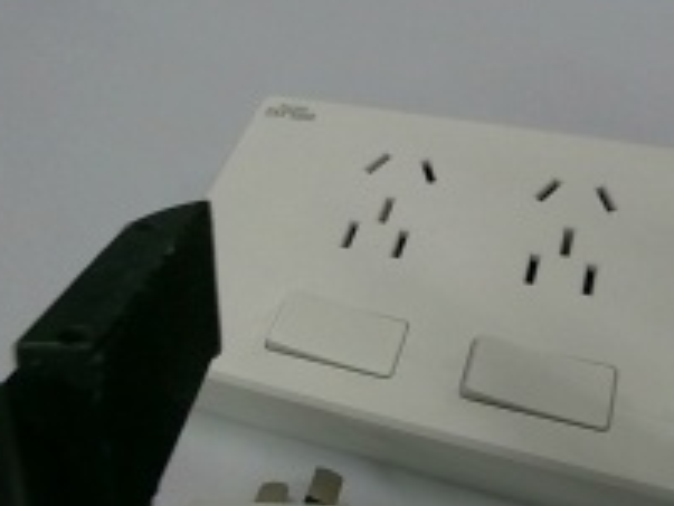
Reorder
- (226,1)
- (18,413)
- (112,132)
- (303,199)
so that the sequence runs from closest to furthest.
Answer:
(18,413) < (303,199) < (112,132) < (226,1)

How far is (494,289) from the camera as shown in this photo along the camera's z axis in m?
0.159

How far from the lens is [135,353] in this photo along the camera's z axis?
74 mm

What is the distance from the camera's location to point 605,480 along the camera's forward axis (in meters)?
0.133

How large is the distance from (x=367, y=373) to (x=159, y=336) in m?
0.079

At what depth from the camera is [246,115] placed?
0.799 ft

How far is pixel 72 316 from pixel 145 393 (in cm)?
1.1

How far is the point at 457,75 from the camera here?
236mm

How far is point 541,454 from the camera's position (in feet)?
0.453

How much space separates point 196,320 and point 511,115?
15.6 centimetres

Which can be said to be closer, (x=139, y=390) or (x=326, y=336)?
(x=139, y=390)

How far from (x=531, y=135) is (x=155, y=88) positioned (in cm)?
14.1

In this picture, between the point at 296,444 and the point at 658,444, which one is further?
the point at 296,444

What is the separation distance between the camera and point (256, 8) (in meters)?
0.279

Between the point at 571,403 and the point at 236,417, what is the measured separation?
0.077 meters

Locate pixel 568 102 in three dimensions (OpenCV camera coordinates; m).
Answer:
(0.072, -0.047, 0.220)

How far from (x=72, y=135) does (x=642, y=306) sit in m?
0.193

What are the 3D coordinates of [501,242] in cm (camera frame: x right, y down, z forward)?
(3.8, -0.2, 16.6)

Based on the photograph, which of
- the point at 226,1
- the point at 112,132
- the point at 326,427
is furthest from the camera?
the point at 226,1

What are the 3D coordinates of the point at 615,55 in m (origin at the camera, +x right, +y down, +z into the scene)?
(0.091, -0.065, 0.228)

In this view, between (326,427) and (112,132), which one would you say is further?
(112,132)

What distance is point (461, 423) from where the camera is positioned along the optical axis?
0.144 metres

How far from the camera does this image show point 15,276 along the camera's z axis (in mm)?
221
